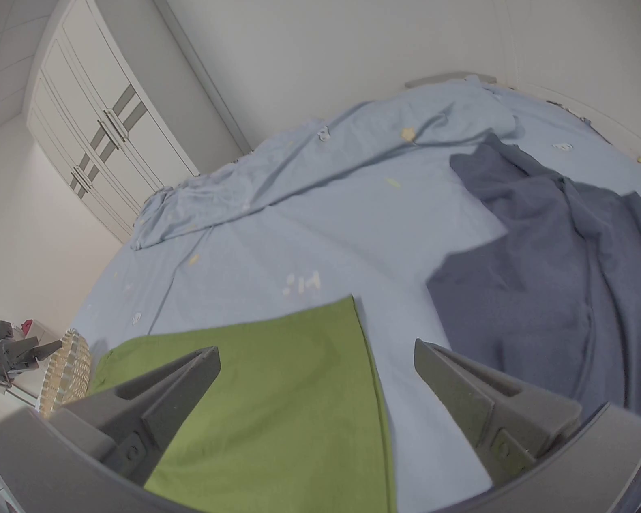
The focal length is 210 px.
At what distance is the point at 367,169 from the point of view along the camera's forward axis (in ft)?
1.295

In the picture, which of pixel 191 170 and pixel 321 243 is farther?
pixel 191 170

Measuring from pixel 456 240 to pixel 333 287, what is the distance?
0.153 metres

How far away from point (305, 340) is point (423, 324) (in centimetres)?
11.6

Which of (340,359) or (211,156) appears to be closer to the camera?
(340,359)

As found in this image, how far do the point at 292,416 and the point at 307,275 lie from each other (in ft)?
0.533

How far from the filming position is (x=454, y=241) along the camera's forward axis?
0.219 m

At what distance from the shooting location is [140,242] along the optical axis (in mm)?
657

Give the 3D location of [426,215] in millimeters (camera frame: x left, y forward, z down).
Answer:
(-142, 261, -53)

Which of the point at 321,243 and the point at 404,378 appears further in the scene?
the point at 321,243

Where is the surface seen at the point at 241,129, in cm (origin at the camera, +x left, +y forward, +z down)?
(56.0, 128.5, -89.8)

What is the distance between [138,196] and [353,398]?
1.748m

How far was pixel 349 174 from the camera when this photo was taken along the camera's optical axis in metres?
0.406

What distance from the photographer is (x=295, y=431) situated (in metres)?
0.146

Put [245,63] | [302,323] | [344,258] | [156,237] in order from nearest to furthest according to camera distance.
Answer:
[302,323] < [344,258] < [156,237] < [245,63]

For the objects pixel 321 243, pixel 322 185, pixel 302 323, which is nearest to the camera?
pixel 302 323

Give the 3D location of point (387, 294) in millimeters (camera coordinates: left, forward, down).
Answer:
(-70, 212, 39)

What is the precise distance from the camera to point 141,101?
0.683 metres

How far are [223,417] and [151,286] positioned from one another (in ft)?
1.384

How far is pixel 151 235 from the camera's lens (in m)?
0.628

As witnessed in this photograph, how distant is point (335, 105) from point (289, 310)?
1.349m

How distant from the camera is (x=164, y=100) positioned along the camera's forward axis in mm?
762

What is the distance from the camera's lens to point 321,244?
29.9 centimetres
